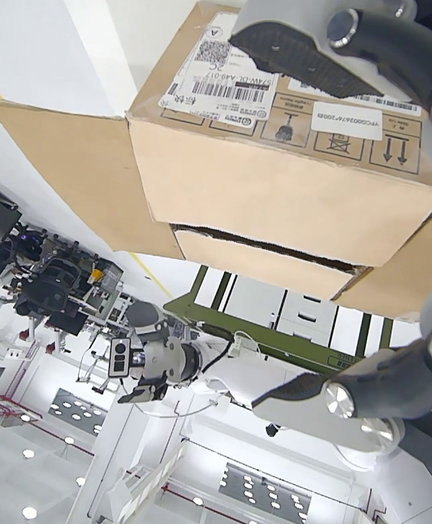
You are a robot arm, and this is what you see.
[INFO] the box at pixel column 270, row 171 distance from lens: 23 centimetres
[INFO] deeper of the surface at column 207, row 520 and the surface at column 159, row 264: the surface at column 207, row 520
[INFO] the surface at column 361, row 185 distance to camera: 21 centimetres
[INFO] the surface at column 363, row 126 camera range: 21 centimetres
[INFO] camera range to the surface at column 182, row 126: 22 centimetres
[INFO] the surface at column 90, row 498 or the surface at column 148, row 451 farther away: the surface at column 148, row 451
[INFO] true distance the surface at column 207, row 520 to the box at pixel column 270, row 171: 737 centimetres
